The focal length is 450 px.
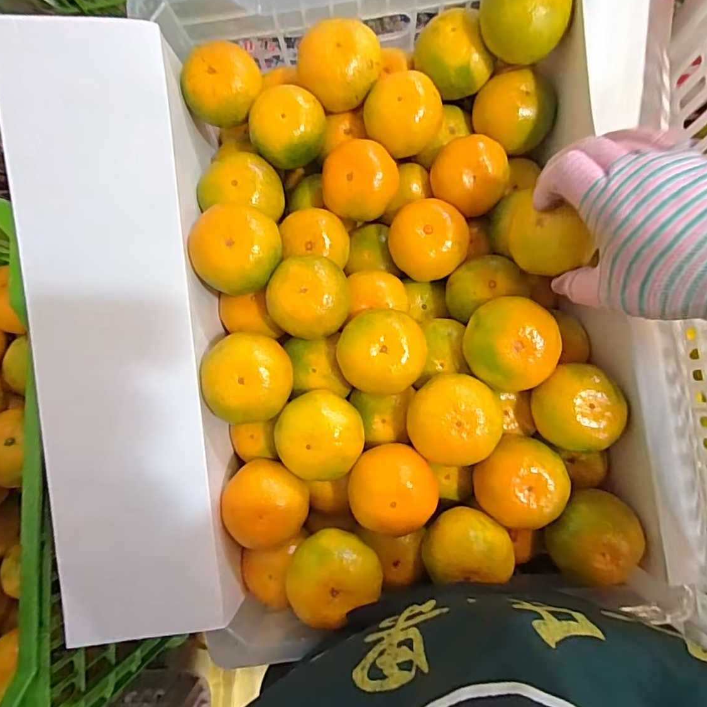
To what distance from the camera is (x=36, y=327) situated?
33.1 centimetres

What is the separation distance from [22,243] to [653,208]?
0.409 metres

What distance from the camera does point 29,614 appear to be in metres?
0.355

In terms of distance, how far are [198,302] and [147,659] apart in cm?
41.0

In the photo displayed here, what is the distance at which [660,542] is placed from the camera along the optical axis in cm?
31.9

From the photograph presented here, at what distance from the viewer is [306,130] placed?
0.371 meters

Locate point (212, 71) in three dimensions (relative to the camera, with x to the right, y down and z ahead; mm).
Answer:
(-114, -228, 365)

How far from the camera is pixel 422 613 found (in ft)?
0.765

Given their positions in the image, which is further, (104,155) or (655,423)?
(104,155)

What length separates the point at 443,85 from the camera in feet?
1.236

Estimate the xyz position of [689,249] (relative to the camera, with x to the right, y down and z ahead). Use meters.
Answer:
(0.176, -0.054, 0.236)

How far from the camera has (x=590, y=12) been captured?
1.054 ft

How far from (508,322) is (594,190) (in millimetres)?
98

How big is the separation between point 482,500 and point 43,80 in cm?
45.1

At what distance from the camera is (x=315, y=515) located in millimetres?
398

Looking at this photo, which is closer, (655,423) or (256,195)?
(655,423)

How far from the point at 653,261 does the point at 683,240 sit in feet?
0.053

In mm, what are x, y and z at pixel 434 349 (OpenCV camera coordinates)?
(65, -3, 361)

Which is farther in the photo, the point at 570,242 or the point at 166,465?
the point at 166,465

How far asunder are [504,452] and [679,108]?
33.3 cm

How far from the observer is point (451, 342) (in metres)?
0.360
